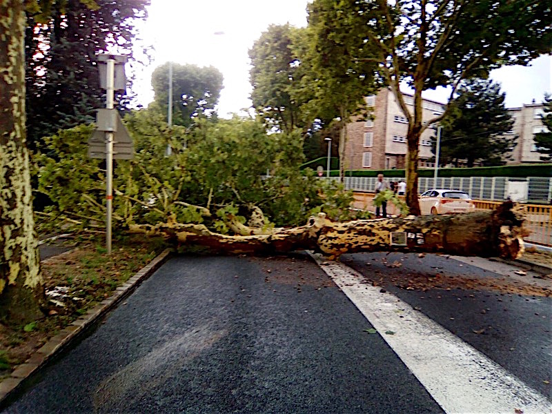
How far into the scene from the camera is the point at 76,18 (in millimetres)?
13844

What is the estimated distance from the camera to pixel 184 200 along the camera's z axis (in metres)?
10.5

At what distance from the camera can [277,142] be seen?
10305 mm

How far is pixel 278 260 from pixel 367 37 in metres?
9.20

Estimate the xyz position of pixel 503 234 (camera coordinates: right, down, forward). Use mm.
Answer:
(3358, 403, 6176)

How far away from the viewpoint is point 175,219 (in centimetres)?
935

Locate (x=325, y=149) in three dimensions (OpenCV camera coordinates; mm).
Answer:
(7006, -8182, 59375)

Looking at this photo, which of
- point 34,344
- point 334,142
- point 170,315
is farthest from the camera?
point 334,142

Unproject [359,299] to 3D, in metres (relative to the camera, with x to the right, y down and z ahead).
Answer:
(1.10, 1.22, 5.51)

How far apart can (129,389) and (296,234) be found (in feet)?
18.5

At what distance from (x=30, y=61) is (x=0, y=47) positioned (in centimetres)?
1182

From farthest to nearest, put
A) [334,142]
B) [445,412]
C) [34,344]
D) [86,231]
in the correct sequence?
[334,142], [86,231], [34,344], [445,412]

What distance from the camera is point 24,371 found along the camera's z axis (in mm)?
3189

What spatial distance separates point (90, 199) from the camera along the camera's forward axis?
357 inches

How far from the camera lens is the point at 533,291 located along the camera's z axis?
6105 millimetres

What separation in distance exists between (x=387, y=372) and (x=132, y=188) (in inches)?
295

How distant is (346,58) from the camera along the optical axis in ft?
46.6

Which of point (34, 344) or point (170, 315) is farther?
point (170, 315)

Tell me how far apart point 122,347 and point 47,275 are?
8.98ft

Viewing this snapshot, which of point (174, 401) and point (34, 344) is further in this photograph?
point (34, 344)

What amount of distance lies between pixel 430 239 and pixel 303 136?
17.3 ft

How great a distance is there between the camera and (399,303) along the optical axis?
5.32m

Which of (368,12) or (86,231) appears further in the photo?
(368,12)
